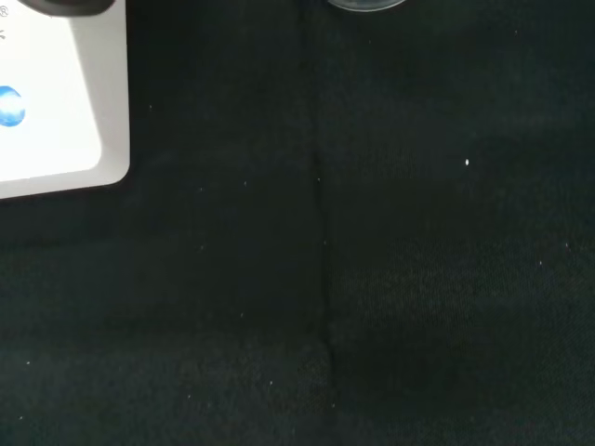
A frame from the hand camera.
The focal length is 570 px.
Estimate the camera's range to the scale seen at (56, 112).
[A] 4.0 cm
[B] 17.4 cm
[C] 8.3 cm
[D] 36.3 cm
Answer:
B
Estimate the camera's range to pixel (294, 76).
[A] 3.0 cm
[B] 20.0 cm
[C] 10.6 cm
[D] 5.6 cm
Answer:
B
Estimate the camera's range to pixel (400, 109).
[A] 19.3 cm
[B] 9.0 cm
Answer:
A
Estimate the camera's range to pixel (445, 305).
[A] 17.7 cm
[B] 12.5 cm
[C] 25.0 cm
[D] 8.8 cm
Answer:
A
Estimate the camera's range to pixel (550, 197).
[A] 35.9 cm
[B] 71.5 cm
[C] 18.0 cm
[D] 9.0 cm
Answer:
C
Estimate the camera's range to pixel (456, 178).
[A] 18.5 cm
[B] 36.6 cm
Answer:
A
